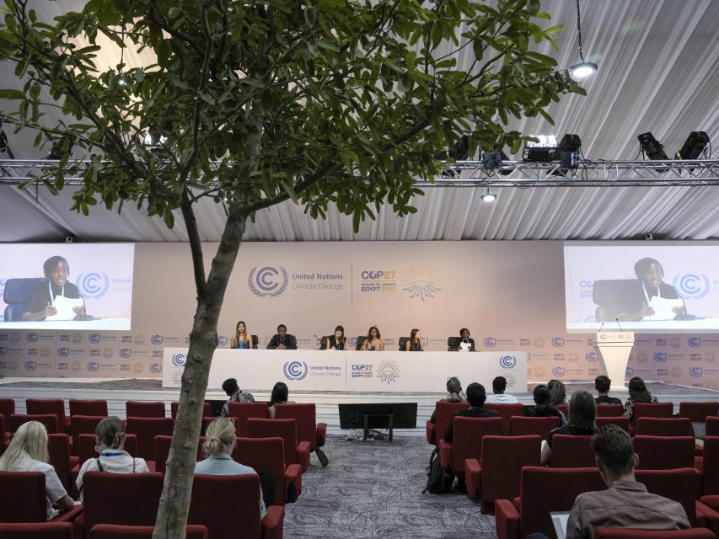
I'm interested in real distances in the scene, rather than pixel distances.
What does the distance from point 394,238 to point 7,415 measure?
8784 millimetres

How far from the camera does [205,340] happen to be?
1699mm

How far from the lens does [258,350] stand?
9310mm

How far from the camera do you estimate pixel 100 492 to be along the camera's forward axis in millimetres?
2615

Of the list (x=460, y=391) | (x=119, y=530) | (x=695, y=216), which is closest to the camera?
(x=119, y=530)

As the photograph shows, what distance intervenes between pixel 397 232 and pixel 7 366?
31.0 feet

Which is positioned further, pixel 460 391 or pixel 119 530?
pixel 460 391

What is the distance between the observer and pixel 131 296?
13007mm

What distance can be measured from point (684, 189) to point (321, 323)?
25.6ft

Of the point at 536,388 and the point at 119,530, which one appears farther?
the point at 536,388

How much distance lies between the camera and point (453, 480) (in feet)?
17.0

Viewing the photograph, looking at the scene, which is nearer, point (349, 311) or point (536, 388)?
point (536, 388)

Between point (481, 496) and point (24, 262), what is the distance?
491 inches

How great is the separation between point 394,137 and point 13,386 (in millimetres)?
10381

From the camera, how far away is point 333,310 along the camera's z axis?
12.9 metres

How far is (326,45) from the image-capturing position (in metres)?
1.35

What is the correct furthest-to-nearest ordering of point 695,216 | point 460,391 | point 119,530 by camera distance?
point 695,216, point 460,391, point 119,530

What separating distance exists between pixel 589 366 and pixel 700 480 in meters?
9.37

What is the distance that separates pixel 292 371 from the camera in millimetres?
9205

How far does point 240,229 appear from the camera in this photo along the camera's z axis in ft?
5.94

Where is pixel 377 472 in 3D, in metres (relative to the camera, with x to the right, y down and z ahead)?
(0.18, 2.10, 5.88)

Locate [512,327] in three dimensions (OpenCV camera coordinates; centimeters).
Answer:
(340, 129, 1282)

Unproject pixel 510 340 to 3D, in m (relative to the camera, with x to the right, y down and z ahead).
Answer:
(3.36, 1.59, 12.79)
